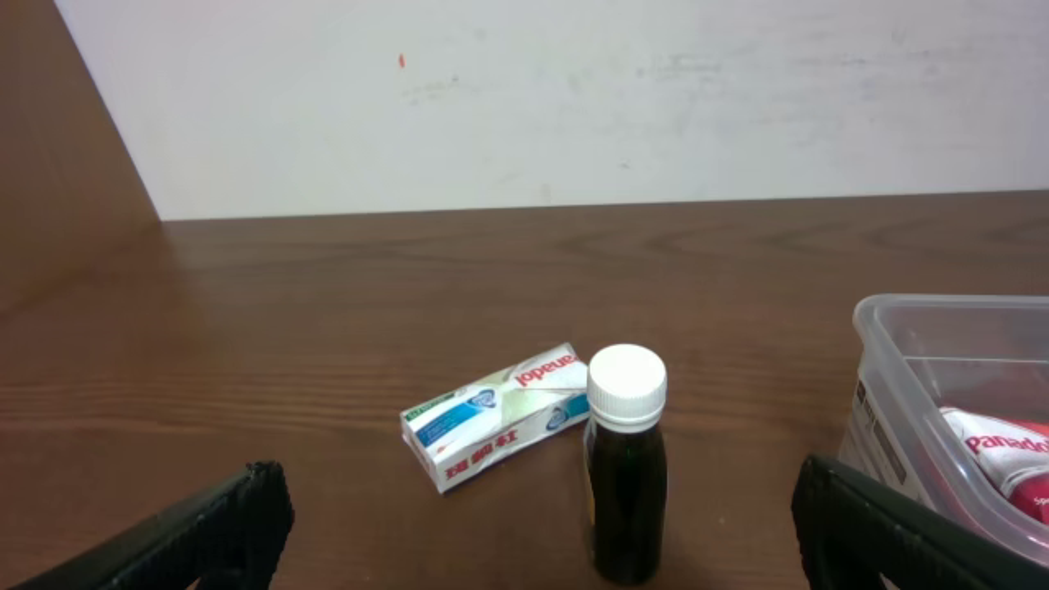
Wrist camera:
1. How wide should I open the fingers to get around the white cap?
28 millimeters
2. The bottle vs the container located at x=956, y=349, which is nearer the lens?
The bottle
